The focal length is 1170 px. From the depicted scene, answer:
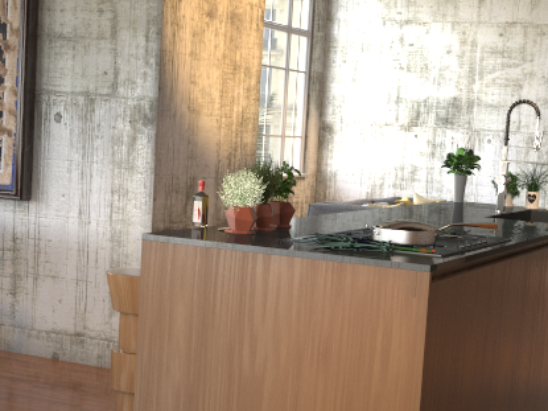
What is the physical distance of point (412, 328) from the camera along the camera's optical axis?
14.2 feet

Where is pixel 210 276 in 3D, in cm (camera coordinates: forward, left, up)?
(470, 25, -29)

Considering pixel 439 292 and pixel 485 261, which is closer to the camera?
pixel 439 292

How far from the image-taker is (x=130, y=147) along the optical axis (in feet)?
26.0

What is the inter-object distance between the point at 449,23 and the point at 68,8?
11.2 metres

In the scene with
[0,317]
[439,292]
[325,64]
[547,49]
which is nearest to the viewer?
[439,292]

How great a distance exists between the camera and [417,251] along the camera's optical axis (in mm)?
4688

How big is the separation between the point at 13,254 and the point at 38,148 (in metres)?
0.78

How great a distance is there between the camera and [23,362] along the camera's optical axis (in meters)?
8.10

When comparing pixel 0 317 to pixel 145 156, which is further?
pixel 0 317

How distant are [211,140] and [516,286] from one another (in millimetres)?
3508

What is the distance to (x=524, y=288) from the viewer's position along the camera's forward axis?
5702 millimetres

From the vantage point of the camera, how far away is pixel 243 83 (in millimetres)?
8919

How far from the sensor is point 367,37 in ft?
62.5

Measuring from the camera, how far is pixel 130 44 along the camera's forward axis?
7.91m

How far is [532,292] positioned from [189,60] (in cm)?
330

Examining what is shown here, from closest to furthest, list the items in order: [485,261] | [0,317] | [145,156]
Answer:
[485,261] < [145,156] < [0,317]

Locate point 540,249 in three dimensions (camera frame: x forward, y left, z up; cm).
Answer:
(600, -138, -22)

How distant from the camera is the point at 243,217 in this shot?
5.08 metres

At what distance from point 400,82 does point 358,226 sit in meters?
13.3

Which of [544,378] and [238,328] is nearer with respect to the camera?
[238,328]

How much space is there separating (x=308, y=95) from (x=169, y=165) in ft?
36.9

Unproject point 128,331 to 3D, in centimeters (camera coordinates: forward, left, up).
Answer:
(577, 72, -62)
